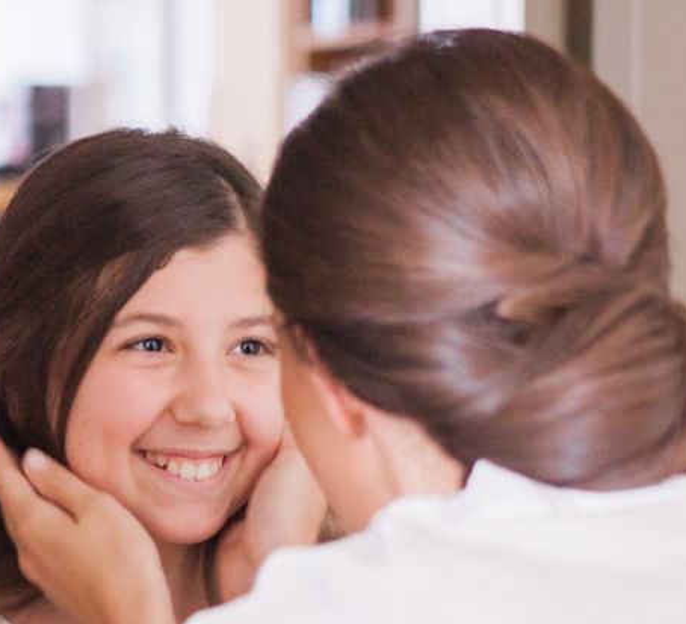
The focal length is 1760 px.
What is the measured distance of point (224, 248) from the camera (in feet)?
4.17

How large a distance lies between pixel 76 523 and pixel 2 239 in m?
0.26

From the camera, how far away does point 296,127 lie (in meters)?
0.90

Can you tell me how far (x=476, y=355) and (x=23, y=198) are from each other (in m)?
0.58

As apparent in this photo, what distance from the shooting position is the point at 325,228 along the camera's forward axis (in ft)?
2.78

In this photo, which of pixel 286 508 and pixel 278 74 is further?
pixel 278 74

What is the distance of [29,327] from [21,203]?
10 centimetres

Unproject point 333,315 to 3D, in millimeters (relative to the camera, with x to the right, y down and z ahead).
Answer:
(-5, 1, 850)

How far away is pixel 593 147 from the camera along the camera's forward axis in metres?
0.84

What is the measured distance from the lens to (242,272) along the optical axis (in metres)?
1.27

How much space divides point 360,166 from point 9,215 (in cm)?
55

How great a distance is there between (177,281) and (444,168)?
47 centimetres

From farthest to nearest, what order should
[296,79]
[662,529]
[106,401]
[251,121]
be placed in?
1. [251,121]
2. [296,79]
3. [106,401]
4. [662,529]

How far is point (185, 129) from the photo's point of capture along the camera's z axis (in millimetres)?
1449

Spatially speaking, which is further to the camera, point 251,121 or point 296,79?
point 251,121

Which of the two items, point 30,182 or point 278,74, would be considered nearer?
point 30,182

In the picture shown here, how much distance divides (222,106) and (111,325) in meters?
4.14

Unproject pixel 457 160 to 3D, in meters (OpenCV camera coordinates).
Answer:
(0.05, -0.07, 0.82)

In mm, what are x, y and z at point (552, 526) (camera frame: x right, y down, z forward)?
(91, 94, 773)

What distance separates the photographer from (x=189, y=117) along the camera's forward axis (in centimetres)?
591

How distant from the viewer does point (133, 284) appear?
125 centimetres

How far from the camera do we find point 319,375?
0.89 metres

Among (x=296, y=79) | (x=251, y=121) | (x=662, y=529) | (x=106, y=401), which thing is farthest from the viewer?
(x=251, y=121)
